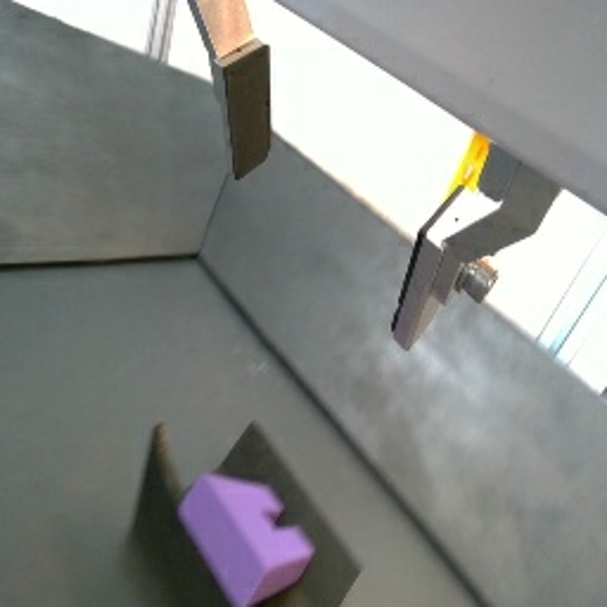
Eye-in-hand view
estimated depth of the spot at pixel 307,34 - 65.1 centimeters
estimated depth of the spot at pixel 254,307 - 48.3 centimeters
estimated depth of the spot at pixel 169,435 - 31.5 centimeters
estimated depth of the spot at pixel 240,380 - 40.3 centimeters
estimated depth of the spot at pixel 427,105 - 54.0 centimeters
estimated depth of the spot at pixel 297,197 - 54.2 centimeters
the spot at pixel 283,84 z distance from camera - 67.9 centimeters
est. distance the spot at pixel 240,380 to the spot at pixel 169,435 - 10.2 centimeters
